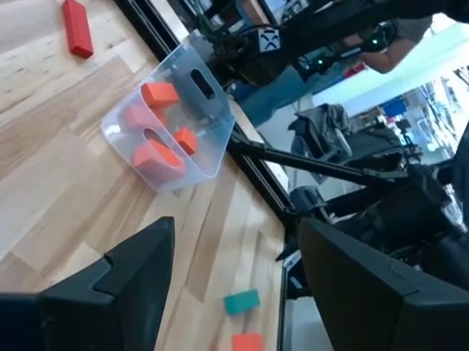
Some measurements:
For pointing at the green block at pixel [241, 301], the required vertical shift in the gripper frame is down.
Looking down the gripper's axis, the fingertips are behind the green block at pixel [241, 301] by 27 centimeters.
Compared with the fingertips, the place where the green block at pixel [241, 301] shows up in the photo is lower.
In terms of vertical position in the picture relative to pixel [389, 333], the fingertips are further up.
